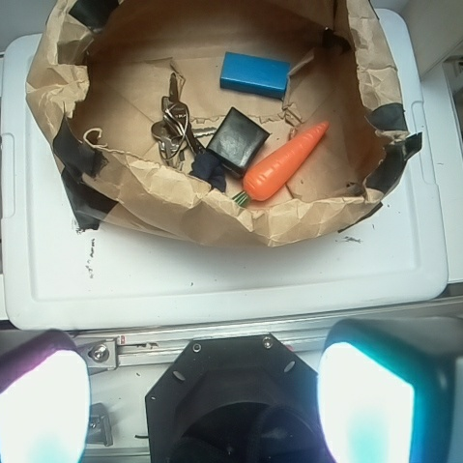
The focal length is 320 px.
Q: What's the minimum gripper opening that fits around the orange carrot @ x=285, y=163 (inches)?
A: 1.0 in.
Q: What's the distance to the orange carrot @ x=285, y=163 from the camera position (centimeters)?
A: 27.7 cm.
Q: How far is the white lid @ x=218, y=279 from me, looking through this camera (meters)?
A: 0.299 m.
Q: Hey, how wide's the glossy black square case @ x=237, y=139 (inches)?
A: 1.6 in.
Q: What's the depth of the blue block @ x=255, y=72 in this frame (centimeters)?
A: 29.2 cm.
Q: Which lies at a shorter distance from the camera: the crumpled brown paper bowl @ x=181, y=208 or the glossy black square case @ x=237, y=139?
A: The crumpled brown paper bowl.
